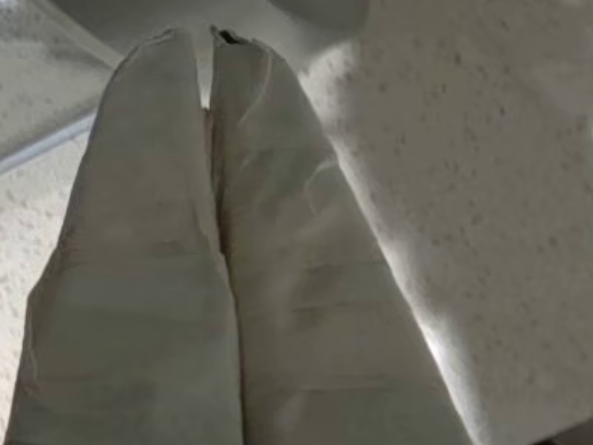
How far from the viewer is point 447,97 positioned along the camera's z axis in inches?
14.46

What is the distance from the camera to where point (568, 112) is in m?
0.36

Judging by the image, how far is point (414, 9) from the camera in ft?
1.19

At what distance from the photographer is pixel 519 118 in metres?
0.36

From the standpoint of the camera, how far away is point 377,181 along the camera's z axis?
37.6cm

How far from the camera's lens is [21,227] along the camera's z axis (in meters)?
0.40

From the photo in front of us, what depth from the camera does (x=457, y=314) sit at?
37.9 centimetres

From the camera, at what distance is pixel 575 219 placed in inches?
14.46

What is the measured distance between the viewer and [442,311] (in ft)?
1.24
